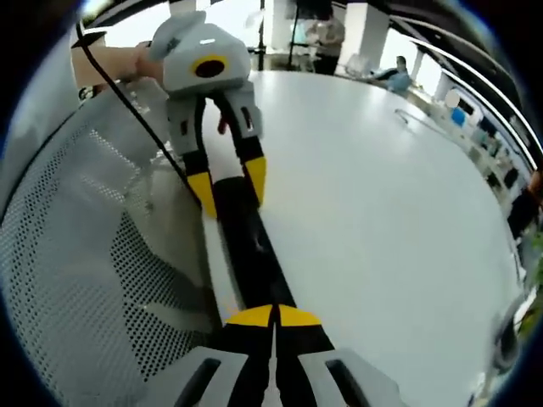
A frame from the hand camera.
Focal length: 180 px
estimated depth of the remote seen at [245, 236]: 15.1 centimeters
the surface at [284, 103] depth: 34.2 centimeters
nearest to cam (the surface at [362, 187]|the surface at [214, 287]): the surface at [214, 287]
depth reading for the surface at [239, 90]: 13.8 centimeters
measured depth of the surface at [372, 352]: 10.9 centimeters
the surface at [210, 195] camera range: 16.0 centimeters
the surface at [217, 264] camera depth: 14.7 centimeters
